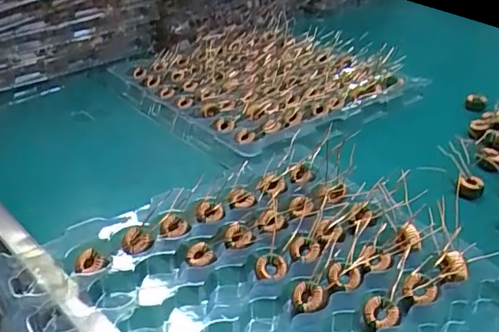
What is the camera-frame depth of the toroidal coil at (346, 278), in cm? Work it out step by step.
Edges: (327, 276), (362, 276)
Real size parallel to the image plane ≈ 2.3 cm
Size in the image = 362 - 327 = 35 px
Focal length ≈ 520 px
Depth = focal length * real size / size in the image = 520 * 2.3 / 35 = 34.2 cm
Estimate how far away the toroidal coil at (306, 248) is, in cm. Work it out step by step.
Edges: (288, 249), (321, 249)
Real size parallel to the image plane ≈ 2.3 cm
Size in the image = 321 - 288 = 33 px
Depth = focal length * real size / size in the image = 520 * 2.3 / 33 = 36.2 cm
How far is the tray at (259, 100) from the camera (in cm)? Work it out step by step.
Edges: (126, 64), (427, 83)
Real size parallel to the image plane ≈ 39.0 cm
Size in the image = sqrt((427 - 126)^2 + (83 - 64)^2) = 302 px
Depth = focal length * real size / size in the image = 520 * 39.0 / 302 = 67.2 cm
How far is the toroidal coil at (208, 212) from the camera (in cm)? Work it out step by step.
Edges: (195, 211), (224, 211)
Real size parallel to the image plane ≈ 2.3 cm
Size in the image = 224 - 195 = 29 px
Depth = focal length * real size / size in the image = 520 * 2.3 / 29 = 41.2 cm
